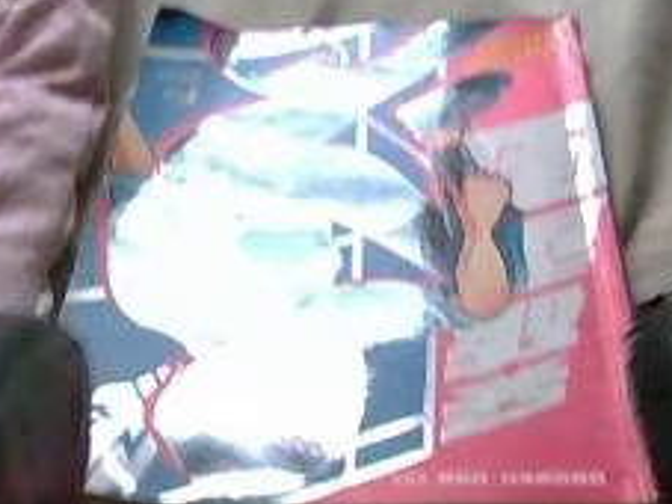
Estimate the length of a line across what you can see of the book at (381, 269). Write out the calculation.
True size ≈ 14.8 cm
Edge pixels: (78, 269), (623, 269)
Size in pixels = 623 − 78 = 545 px
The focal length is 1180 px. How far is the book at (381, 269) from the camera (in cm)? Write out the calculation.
Distance from the camera = focal length × true size / size in pixels = 1180 × 14.8 / 545 = 32.0 cm
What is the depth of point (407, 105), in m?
0.377
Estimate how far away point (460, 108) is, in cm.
37.6
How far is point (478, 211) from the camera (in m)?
0.336
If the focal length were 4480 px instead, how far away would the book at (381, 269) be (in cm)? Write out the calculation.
Distance from the camera = focal length × true size / size in pixels = 4480 × 14.8 / 545 = 121.7 cm
